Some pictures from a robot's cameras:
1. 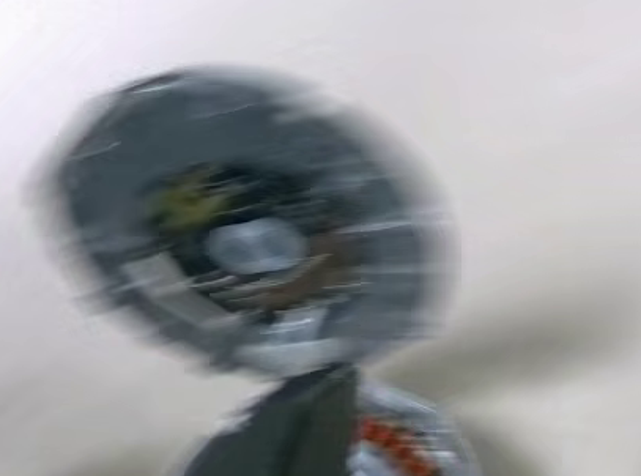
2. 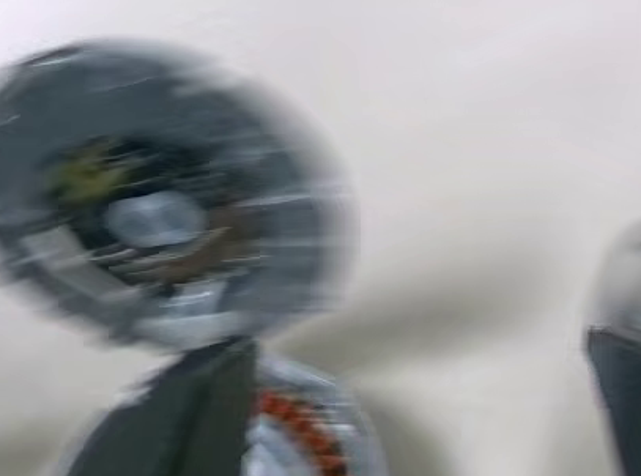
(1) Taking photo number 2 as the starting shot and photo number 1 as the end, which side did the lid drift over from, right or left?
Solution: left
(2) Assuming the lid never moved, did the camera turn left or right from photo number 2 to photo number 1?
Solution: left
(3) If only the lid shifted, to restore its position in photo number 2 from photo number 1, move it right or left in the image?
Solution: left
